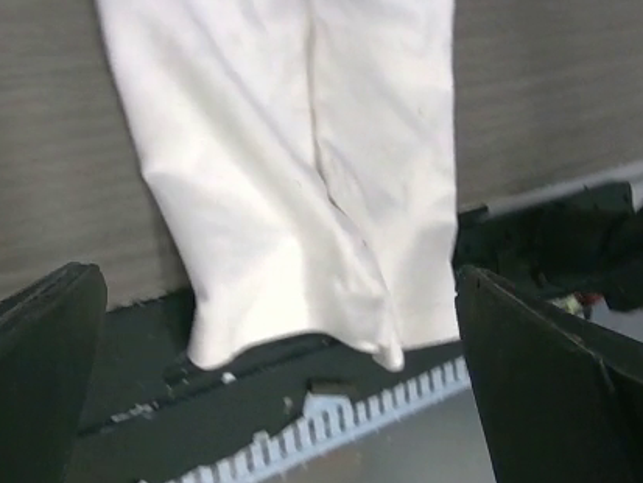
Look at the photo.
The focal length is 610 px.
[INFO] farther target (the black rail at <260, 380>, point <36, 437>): the black rail at <260, 380>
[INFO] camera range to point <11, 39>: 28.2cm
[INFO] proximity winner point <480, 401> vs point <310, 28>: point <480, 401>
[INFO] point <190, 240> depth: 32.9cm
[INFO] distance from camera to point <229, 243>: 34.0cm
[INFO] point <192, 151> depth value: 33.3cm
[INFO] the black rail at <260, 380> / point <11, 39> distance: 23.0cm
